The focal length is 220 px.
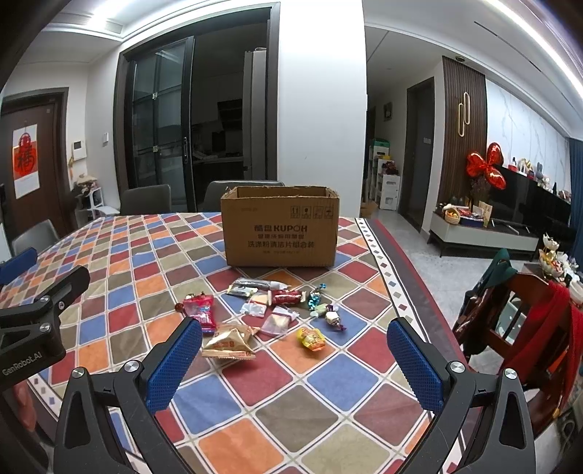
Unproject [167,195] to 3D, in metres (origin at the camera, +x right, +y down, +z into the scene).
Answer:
(-0.615, -0.269, 0.936)

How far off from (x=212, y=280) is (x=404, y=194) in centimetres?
352.2

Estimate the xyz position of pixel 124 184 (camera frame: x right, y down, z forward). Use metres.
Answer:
(-1.640, -0.639, 1.622)

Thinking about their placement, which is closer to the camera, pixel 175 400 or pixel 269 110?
pixel 175 400

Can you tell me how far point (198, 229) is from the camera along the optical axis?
2.257 feet

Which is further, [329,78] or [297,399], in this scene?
[329,78]

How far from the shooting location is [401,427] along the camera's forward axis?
0.172m

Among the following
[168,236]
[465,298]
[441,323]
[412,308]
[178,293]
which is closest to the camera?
[441,323]

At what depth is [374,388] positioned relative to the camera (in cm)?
22.6

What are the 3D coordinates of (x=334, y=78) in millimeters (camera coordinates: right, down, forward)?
(260, -1136, 1146)

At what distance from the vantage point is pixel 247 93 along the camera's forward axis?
1.437m

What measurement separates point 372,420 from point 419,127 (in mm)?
3466

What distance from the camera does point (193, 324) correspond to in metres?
0.098

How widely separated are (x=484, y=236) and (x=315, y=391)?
265.7 centimetres

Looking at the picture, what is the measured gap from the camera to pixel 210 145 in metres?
3.445

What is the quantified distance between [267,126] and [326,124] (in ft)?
1.288

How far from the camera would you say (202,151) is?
11.397 ft

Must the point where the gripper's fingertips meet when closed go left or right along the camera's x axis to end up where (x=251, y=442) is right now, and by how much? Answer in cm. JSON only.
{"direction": "left", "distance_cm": 4.6}

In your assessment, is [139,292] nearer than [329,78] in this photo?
Yes

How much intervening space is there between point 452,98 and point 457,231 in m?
1.482

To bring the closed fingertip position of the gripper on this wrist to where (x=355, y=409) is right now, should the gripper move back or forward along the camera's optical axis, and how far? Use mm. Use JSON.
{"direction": "forward", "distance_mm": 74}

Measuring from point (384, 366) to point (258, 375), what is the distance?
0.541 feet

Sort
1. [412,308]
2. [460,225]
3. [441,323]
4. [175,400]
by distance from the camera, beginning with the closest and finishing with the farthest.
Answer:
[175,400]
[441,323]
[412,308]
[460,225]

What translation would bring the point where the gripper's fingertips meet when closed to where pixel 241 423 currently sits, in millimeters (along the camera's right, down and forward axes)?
(-60, 151, 57)

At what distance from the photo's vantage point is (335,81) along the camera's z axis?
1.157 m

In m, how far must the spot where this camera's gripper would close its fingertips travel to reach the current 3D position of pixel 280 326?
0.204

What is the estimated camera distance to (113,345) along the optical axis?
0.250 m
